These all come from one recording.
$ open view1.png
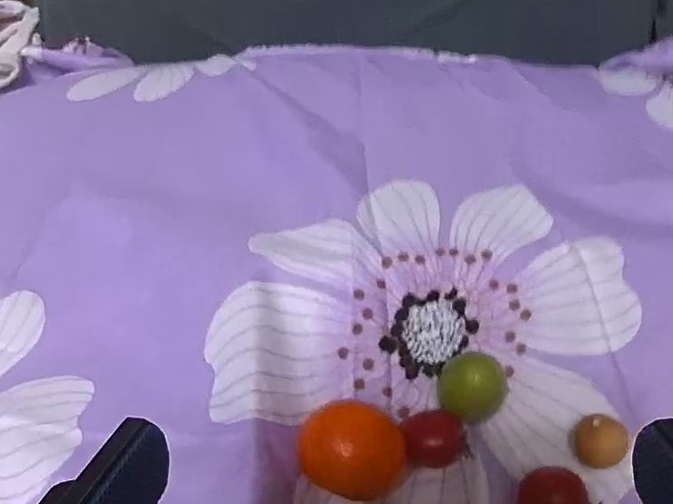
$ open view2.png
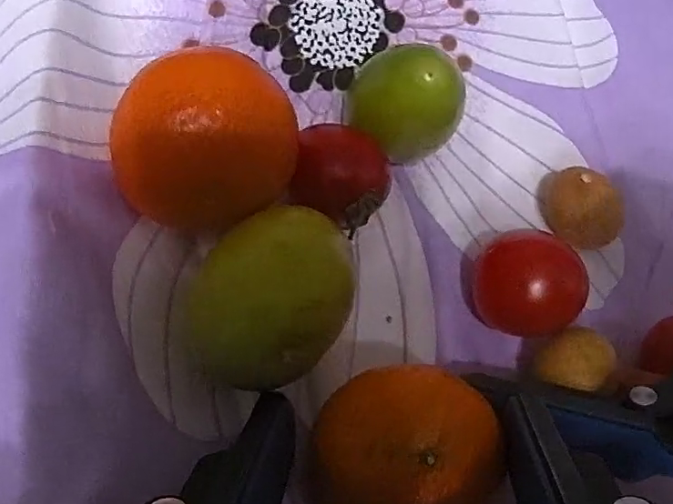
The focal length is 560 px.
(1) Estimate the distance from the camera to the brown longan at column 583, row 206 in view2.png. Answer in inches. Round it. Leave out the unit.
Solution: 7
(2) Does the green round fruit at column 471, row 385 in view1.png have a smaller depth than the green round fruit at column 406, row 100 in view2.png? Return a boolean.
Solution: False
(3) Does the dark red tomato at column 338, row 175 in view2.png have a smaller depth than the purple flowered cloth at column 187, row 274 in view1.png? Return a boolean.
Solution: True
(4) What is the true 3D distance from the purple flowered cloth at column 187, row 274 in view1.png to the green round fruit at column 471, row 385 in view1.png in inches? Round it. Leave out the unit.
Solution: 7
